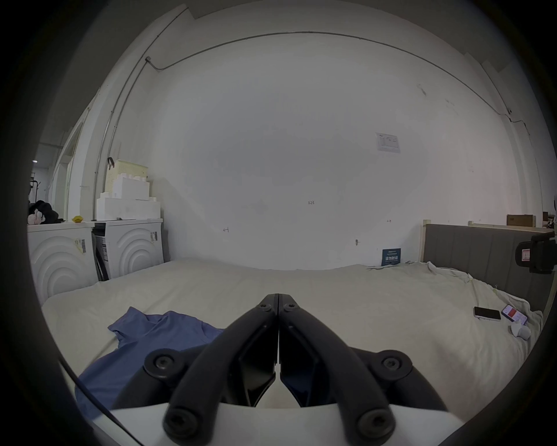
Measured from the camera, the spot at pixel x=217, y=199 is 123 centimetres away.
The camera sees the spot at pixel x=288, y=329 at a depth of 7 centimetres.
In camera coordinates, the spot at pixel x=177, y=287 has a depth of 67 centimetres.
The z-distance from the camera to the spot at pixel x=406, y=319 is 39 centimetres.
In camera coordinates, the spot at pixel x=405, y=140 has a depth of 102 centimetres.
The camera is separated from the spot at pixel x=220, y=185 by 123 centimetres.
